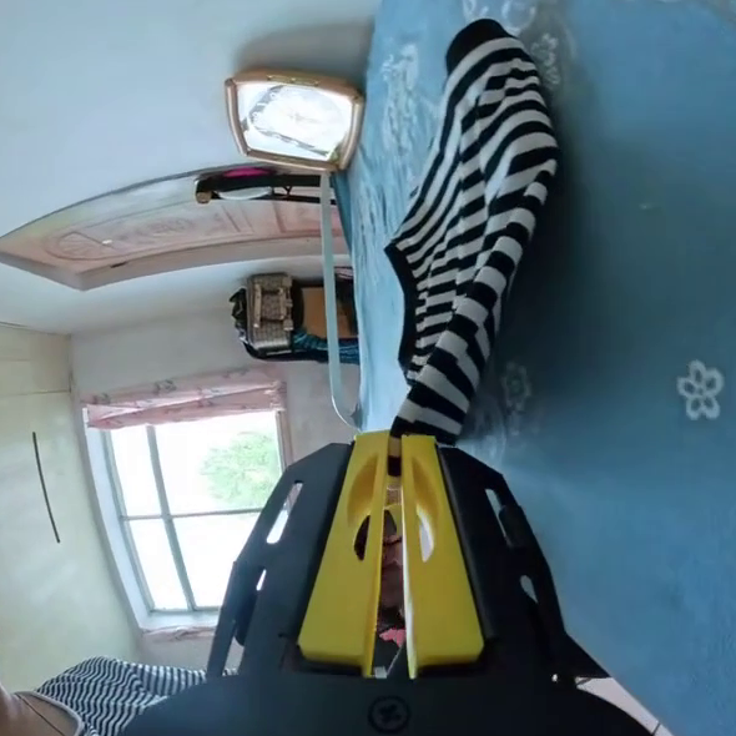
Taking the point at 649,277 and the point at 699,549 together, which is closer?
the point at 699,549

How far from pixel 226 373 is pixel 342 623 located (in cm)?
352.3

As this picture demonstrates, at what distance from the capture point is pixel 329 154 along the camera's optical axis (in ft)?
3.602

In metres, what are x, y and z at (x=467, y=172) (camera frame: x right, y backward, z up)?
(0.083, -0.286, 0.177)

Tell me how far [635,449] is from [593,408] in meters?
0.039

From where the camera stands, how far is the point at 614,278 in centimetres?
15.9

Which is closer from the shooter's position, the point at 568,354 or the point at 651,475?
the point at 651,475

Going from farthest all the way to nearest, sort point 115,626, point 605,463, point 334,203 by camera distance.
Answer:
point 115,626, point 334,203, point 605,463

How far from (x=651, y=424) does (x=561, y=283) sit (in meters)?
0.107

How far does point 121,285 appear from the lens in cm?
228.3

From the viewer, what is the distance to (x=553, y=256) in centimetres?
21.1

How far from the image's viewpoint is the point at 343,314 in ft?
9.148

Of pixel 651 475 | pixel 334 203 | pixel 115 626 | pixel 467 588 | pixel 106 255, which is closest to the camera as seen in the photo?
pixel 467 588

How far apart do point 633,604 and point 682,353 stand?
0.431ft

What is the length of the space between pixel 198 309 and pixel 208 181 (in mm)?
2170

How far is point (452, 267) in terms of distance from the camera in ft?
1.139

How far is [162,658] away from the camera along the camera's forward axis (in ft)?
10.041

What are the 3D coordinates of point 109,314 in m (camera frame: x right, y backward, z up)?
(-2.429, -2.841, 0.612)

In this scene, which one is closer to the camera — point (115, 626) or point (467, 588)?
point (467, 588)

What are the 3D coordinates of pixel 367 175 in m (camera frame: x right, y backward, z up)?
(-0.008, -0.863, 0.506)

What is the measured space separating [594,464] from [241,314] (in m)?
2.717

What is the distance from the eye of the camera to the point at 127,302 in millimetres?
2684

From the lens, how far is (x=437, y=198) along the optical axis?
0.370m
